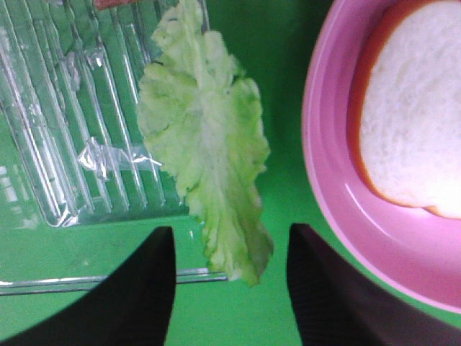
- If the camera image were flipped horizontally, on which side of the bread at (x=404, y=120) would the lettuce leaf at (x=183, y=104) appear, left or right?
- Right
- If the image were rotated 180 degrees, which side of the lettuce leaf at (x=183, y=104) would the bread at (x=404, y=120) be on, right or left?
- Left
